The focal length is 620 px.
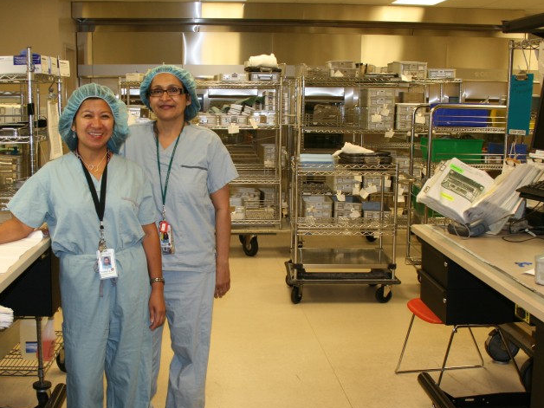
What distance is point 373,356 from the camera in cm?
368

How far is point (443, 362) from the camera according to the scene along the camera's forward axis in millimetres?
3398

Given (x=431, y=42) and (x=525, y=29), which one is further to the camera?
(x=431, y=42)

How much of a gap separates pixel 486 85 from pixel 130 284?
8463 millimetres

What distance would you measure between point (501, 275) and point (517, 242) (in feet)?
1.73

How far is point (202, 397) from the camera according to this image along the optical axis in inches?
98.0

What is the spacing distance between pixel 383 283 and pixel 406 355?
0.97 meters

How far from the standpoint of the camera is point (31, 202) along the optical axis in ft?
6.96

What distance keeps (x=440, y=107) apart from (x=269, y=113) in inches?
55.9

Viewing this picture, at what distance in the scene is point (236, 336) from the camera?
12.8ft

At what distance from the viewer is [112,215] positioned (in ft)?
6.91

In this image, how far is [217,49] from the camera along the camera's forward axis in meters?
8.98

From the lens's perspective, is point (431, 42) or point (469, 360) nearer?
point (469, 360)

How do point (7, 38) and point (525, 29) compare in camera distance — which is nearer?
point (525, 29)

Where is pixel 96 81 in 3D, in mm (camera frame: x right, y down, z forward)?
(-2604, -1810, 9102)

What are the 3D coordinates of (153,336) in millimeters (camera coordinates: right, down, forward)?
(-470, 526, 2423)

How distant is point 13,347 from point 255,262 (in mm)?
2790

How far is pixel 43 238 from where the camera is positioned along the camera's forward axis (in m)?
2.28

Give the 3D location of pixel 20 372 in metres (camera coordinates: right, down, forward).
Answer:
(-1.32, 0.88, 3.15)

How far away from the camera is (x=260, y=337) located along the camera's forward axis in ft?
12.9

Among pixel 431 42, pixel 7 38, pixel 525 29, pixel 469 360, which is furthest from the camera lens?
pixel 431 42

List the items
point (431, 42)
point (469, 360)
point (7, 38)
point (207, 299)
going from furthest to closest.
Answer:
point (431, 42) → point (7, 38) → point (469, 360) → point (207, 299)

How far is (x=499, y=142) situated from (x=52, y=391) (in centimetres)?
549
